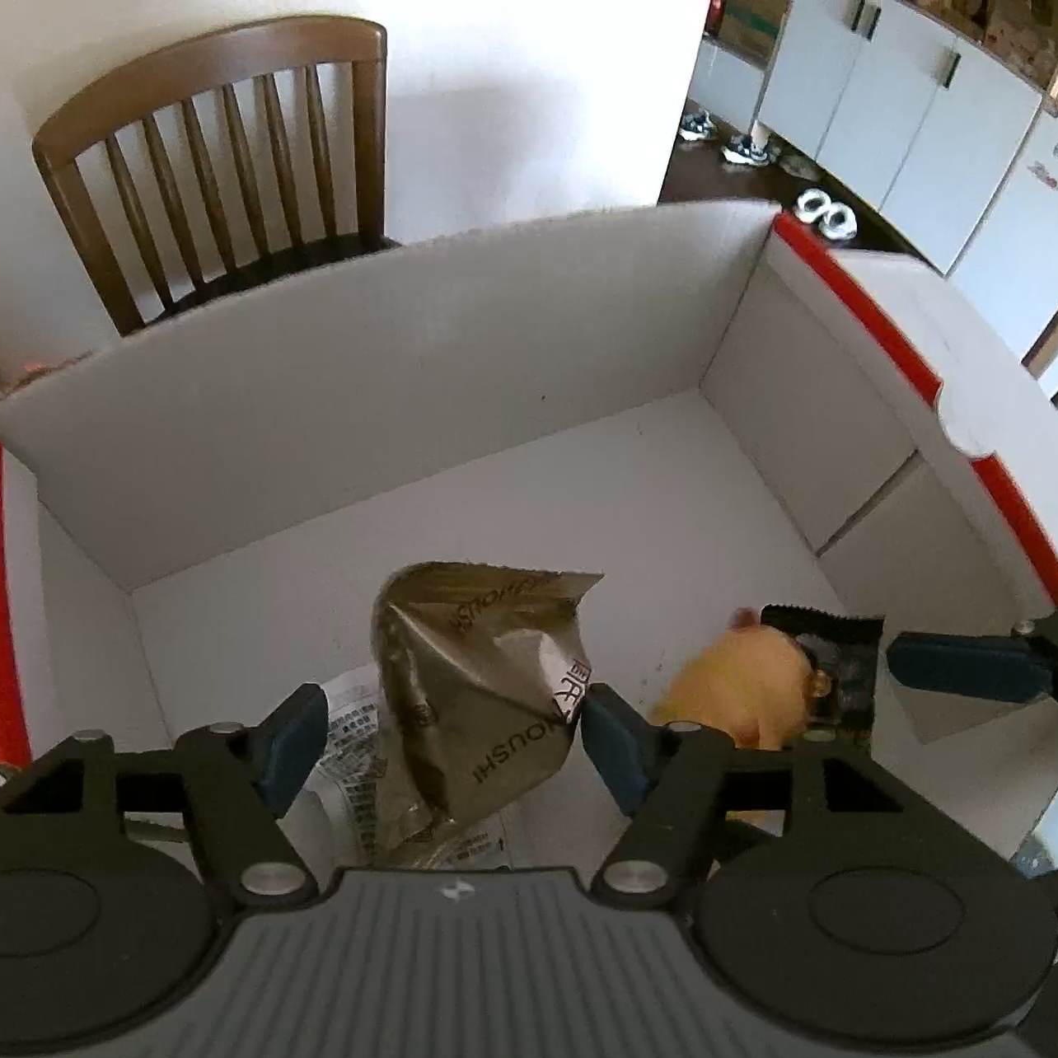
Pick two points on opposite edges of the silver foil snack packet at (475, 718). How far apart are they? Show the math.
True size ~ 5.7 cm
Edges: (467, 829), (488, 565)
Apparent size = sqrt((488 - 467)**2 + (829 - 565)**2) = 265 px
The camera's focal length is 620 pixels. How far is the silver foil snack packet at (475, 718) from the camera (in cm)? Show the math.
Depth = focal length * true size / apparent size = 620 * 5.7 / 265 = 13.3 cm
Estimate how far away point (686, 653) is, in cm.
21.6
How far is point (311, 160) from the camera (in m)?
0.710
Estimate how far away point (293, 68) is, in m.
0.570
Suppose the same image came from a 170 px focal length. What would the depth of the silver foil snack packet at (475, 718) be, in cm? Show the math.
Depth = focal length * true size / apparent size = 170 * 5.7 / 265 = 3.7 cm
